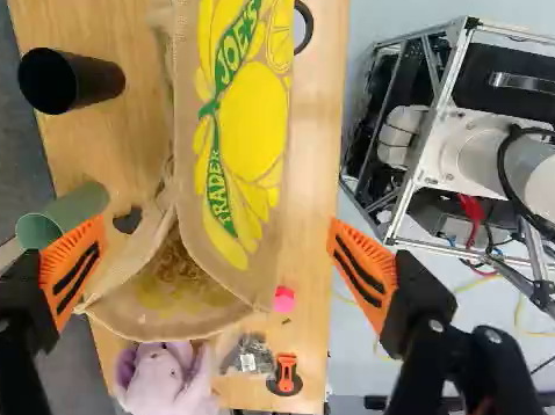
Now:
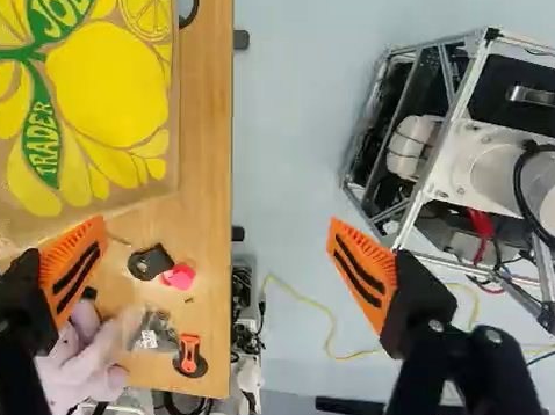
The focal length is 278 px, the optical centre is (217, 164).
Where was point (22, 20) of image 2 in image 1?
[212, 72]
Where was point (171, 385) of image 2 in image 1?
[264, 404]
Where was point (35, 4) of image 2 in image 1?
[220, 54]
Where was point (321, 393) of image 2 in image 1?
[369, 392]
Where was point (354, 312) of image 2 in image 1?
hidden
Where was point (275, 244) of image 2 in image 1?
hidden
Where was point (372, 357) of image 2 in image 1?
hidden
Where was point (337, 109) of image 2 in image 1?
hidden
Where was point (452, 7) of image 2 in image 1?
[495, 7]
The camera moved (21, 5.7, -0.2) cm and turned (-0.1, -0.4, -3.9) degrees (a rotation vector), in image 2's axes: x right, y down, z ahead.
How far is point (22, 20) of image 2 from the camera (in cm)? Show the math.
Match in image 1: (212, 72)
Lens distortion: small
Corrected for the turn = (212, 72) rotated by (0.1, 0.4, 3.9) degrees = (220, 71)
Disparity in x = 220 - 22 = 198 px
Pixels from centre = 220 - 217 = 3 px
Depth = (focal length * move right - pixels from centre * move ahead) / disparity = (278 * 21 - 3 * (-0.2)) / 198 = (5838 - (-0.6)) / 198 = 5838.6 / 198 = 29.5 cm
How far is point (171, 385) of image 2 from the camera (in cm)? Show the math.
Match in image 1: (264, 404)
Lens distortion: small
Corrected for the turn = (264, 404) rotated by (0.1, 0.4, 3.9) degrees = (250, 406)
Disparity in x = 250 - 171 = 79 px
Pixels from centre = 250 - 217 = 33 px
Depth = (focal length * move right - pixels from centre * move ahead) / disparity = (278 * 21 - 33 * (-0.2)) / 79 = (5838 - (-6.6)) / 79 = 5844.6 / 79 = 74.0 cm
